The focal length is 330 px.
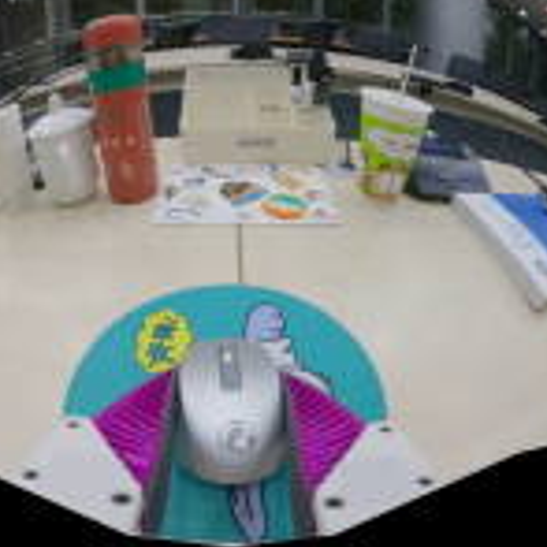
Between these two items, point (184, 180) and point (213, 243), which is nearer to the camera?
point (213, 243)

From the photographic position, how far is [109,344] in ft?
0.722

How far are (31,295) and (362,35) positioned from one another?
3.222 meters

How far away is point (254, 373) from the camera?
14.9 centimetres

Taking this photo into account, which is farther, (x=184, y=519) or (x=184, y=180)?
(x=184, y=180)

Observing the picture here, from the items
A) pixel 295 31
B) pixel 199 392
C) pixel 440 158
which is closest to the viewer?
pixel 199 392

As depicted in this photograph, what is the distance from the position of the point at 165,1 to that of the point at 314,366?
16.521 feet

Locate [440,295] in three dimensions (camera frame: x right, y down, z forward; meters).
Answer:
(0.165, 0.024, 0.289)

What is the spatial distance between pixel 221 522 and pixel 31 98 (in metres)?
1.798

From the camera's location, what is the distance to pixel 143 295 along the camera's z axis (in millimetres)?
261

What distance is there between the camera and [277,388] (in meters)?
0.145

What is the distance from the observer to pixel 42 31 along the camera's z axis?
2655 mm

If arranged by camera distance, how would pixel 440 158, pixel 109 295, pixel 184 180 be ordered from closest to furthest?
1. pixel 109 295
2. pixel 184 180
3. pixel 440 158

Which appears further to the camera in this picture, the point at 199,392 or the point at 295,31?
the point at 295,31

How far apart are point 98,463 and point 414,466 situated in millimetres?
94

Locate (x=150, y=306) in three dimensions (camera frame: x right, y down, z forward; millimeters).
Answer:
(-98, 28, 250)

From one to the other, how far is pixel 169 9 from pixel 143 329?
4.962 m

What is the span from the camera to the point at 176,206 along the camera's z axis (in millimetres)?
360

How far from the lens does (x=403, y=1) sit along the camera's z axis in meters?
3.676

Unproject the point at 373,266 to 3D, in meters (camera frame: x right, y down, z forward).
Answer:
(0.100, -0.006, 0.313)

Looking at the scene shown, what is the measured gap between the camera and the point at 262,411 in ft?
0.448

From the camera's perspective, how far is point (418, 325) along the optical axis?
262 mm

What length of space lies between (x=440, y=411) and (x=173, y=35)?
8.672 ft
